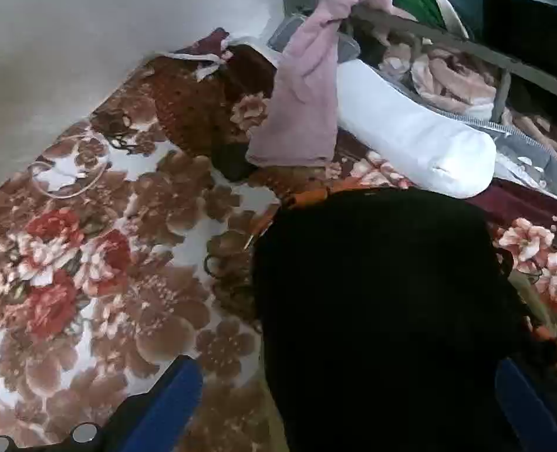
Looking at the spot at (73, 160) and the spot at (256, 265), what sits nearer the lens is the spot at (256, 265).
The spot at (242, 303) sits 50 centimeters from the camera.
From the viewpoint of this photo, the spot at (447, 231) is 31 centimeters away.
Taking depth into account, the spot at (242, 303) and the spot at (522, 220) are 43 centimeters apart.
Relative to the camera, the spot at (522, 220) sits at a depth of 45 centimeters.
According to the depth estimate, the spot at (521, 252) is 43 centimeters from the camera.
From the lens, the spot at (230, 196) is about 64 centimeters away.
